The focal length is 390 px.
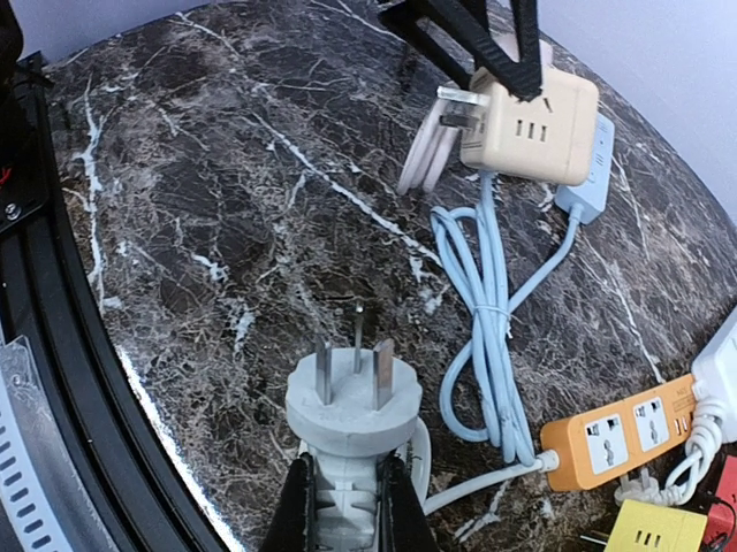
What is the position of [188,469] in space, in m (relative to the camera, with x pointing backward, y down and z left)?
(-0.191, 0.109, 0.096)

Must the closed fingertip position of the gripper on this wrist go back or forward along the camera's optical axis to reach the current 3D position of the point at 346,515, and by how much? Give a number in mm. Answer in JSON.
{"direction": "back", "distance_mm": 34}

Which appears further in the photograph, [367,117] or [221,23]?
[221,23]

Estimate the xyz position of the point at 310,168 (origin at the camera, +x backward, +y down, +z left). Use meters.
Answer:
(-0.300, -0.085, 0.037)

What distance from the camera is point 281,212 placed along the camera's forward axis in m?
0.278

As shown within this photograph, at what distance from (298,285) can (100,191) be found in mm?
182

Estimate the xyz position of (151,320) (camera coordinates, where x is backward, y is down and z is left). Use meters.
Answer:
(-0.227, 0.027, 0.131)

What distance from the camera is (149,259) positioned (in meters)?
0.245

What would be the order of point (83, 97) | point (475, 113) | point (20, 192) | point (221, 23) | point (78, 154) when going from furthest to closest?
point (221, 23), point (83, 97), point (78, 154), point (20, 192), point (475, 113)

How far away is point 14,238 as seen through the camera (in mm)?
231

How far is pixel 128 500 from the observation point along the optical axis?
0.574 ft

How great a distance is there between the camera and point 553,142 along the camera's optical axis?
0.534 feet

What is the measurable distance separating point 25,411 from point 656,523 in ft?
1.289

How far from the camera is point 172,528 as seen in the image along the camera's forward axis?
174mm

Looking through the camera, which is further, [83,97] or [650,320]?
[83,97]

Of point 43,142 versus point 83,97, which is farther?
point 83,97

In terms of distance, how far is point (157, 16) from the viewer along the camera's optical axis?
0.413 m

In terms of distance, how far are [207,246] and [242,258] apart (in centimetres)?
2.7

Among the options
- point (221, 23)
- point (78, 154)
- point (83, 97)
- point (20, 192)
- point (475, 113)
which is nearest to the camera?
point (475, 113)

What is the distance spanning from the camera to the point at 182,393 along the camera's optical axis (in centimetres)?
21.1

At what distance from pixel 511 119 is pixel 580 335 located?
0.189m

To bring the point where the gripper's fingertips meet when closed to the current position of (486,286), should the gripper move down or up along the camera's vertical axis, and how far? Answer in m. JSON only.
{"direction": "up", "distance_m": 0.046}

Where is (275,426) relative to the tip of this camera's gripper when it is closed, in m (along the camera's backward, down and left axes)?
(-0.118, 0.033, 0.047)

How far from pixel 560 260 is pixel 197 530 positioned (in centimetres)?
32.4

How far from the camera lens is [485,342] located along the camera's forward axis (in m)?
0.215

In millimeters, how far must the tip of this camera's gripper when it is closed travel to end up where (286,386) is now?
137

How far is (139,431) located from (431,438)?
0.173m
